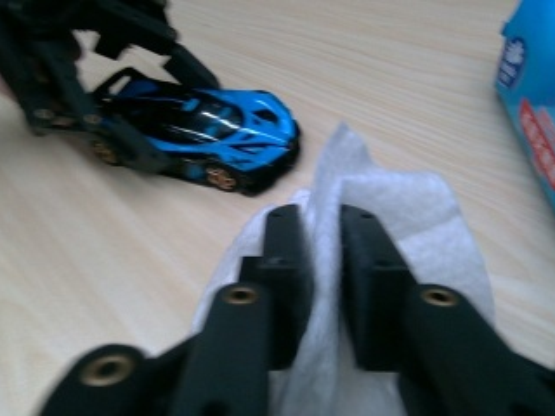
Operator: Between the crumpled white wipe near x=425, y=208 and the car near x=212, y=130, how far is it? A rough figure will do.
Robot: 14 cm
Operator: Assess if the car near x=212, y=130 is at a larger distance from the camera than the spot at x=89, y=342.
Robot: Yes
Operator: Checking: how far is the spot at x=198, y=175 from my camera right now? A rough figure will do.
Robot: 22 cm
